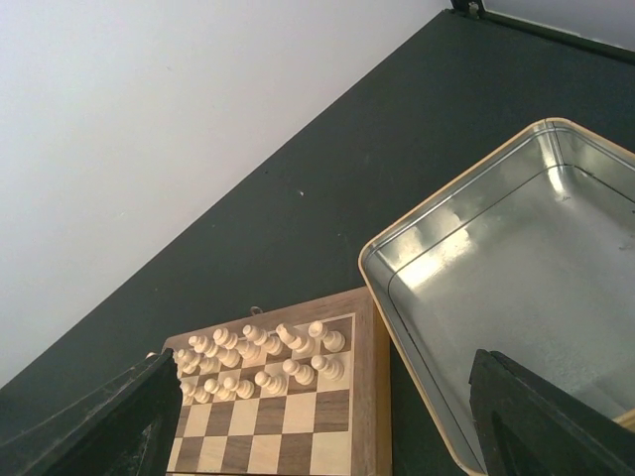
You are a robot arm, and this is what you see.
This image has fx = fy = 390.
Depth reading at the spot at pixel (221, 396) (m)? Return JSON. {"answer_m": 0.356}
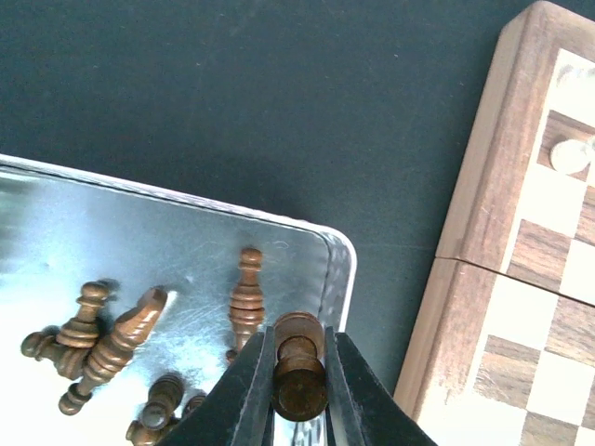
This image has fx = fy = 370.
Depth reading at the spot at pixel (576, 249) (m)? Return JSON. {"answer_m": 0.181}
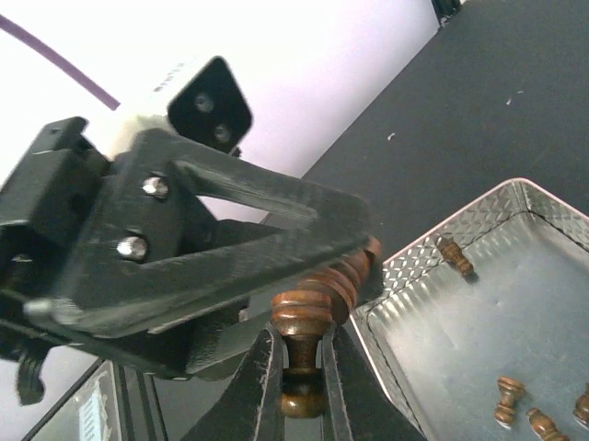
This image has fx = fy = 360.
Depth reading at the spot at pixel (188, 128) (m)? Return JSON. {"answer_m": 0.157}
